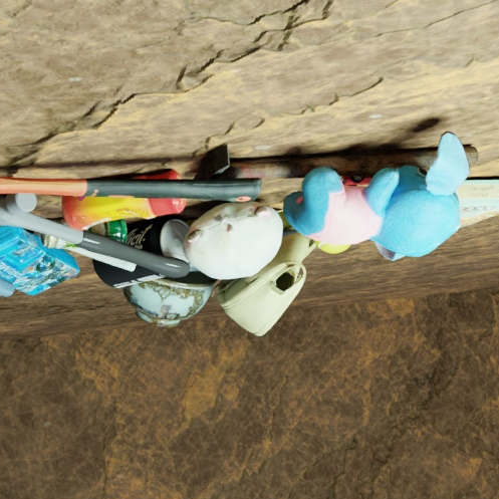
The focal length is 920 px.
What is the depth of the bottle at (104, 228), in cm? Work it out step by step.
Opposite edges: (42, 238), (128, 230)
Real size ≈ 11.4 cm
Size in the image = sqrt((128 - 42)^2 + (238 - 230)^2) = 86 px
Depth = focal length * real size / size in the image = 920 * 11.4 / 86 = 122.0 cm
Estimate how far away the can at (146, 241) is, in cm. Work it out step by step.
Opposite edges: (93, 264), (185, 233)
Real size ≈ 13.8 cm
Size in the image = sqrt((185 - 93)^2 + (264 - 233)^2) = 97 px
Depth = focal length * real size / size in the image = 920 * 13.8 / 97 = 130.9 cm
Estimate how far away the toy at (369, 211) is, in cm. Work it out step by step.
Opposite edges: (285, 217), (469, 168)
Real size ≈ 20.9 cm
Size in the image = sqrt((469 - 285)^2 + (217 - 168)^2) = 190 px
Depth = focal length * real size / size in the image = 920 * 20.9 / 190 = 101.2 cm
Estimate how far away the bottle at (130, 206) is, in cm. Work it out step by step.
Opposite edges: (64, 220), (185, 199)
Real size ≈ 13.8 cm
Size in the image = sqrt((185 - 64)^2 + (220 - 199)^2) = 123 px
Depth = focal length * real size / size in the image = 920 * 13.8 / 123 = 103.2 cm
